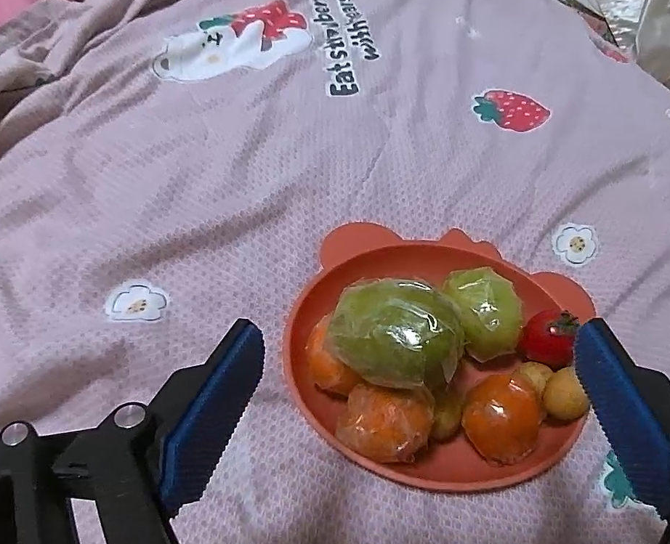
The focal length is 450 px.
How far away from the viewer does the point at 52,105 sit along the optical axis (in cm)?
30.1

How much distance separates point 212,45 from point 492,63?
270mm

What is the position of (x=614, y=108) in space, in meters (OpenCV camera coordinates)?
(0.273, -0.158, 0.357)

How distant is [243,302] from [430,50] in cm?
30.7

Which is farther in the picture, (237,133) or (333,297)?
(237,133)

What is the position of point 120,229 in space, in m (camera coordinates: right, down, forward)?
(-0.122, -0.020, 0.233)

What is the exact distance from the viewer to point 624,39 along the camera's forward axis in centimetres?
99.0

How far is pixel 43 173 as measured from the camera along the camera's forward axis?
25.3cm

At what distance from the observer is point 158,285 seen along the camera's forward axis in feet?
0.74

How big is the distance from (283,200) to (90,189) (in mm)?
128

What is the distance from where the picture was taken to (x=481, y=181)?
11.35 inches

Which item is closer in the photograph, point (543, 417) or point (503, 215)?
point (543, 417)

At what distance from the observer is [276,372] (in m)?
0.21

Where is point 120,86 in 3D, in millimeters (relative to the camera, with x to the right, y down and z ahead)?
(-184, -143, 317)

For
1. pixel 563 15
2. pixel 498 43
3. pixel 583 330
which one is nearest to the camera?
pixel 583 330

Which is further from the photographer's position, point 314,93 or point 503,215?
point 314,93

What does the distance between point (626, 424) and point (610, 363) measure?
1.6 cm

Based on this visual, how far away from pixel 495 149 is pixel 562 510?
0.820 feet

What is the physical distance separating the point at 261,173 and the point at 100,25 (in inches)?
11.14

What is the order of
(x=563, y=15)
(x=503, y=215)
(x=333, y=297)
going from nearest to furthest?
(x=333, y=297), (x=503, y=215), (x=563, y=15)

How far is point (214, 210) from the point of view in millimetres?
248

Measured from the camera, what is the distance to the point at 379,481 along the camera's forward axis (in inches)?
7.41

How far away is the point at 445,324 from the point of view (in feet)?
0.54
